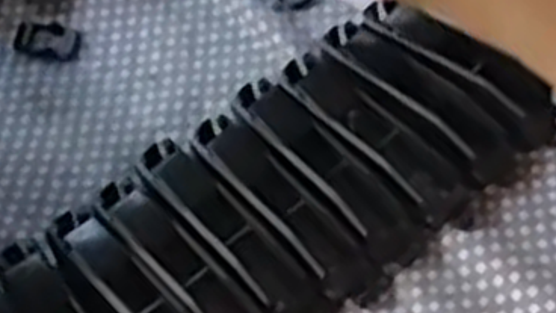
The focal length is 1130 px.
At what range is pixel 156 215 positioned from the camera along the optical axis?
34.1 centimetres

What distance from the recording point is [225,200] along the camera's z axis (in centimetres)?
34.2

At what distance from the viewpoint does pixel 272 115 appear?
14.00 inches

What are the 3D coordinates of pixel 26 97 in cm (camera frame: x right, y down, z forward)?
(-8.4, -2.0, 38.2)

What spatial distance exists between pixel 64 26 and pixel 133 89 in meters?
0.037

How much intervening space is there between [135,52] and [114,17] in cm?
1.7

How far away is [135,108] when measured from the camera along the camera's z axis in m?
0.379

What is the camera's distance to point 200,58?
388mm

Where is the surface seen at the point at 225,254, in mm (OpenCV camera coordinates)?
(-15, 29, 332)

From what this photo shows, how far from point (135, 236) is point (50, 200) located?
39mm

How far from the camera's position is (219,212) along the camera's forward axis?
0.341m

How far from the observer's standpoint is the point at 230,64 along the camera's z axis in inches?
15.17

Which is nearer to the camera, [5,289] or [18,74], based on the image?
[5,289]

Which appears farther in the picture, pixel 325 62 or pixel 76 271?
pixel 325 62

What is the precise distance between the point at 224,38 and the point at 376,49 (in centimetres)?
5.4

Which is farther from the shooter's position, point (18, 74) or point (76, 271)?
point (18, 74)

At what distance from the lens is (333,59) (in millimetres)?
369

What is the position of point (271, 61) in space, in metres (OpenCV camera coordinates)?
(-0.002, -0.032, 0.385)

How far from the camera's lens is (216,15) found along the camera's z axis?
1.296 feet

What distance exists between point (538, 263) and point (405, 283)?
4.1 centimetres

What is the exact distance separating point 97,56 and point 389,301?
13.3cm
